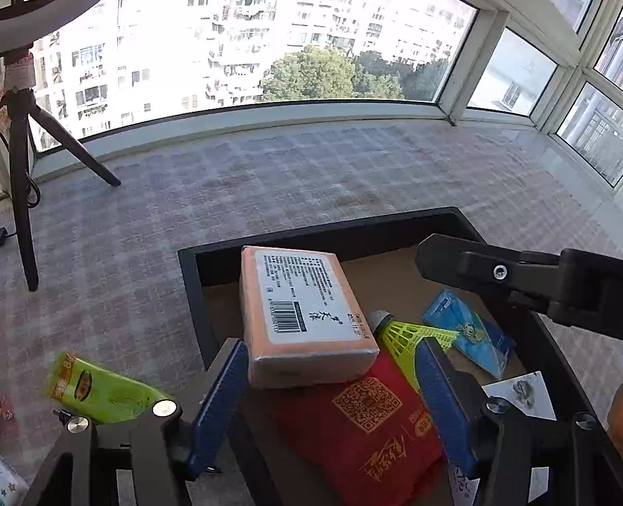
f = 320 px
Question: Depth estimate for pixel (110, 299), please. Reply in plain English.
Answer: The camera is 25.5 centimetres from pixel (110, 299).

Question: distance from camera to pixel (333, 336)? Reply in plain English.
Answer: I'd say 20.0 centimetres.

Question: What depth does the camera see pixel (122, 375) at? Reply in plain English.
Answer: Depth: 21.5 centimetres.

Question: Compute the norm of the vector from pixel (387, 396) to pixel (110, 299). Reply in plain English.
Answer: Estimated: 25.2 centimetres.

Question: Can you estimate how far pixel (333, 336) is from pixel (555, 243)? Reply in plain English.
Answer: Around 52.3 centimetres.

